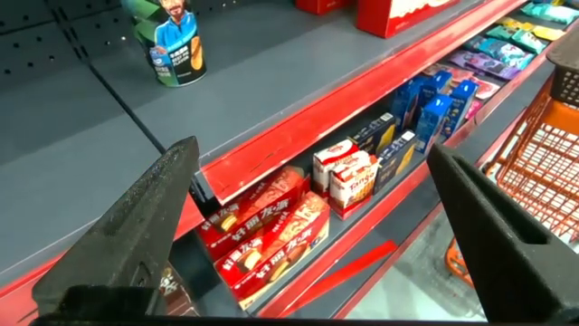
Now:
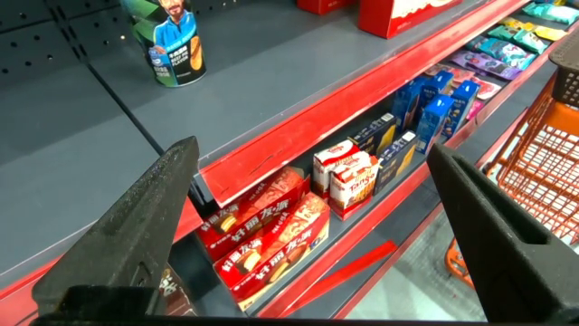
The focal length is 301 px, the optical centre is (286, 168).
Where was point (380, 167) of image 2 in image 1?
[379, 166]
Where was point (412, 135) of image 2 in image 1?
[412, 134]
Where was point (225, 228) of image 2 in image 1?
[226, 227]
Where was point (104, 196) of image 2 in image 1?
[106, 193]
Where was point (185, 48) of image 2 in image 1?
[185, 48]
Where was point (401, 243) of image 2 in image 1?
[401, 242]
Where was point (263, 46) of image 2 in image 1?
[263, 46]
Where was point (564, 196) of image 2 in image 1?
[563, 195]
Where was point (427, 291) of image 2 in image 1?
[427, 290]
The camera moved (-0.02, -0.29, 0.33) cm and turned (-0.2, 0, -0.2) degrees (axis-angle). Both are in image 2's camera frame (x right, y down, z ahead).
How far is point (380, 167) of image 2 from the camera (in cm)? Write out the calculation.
Match in image 1: (379, 166)
Lens distortion: small
Without the rotation = (379, 166) rotated by (0.2, 0, 0.2) degrees = (379, 165)
Disparity in y = 165 - 167 = -2 px, too small to triangulate
Estimated depth ≈ 65.2 cm
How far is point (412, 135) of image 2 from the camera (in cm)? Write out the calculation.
Match in image 1: (412, 134)
Lens distortion: small
Without the rotation = (412, 134) rotated by (0.2, 0, 0.2) degrees = (412, 133)
Disparity in y = 133 - 135 = -2 px, too small to triangulate
Estimated depth ≈ 71.2 cm
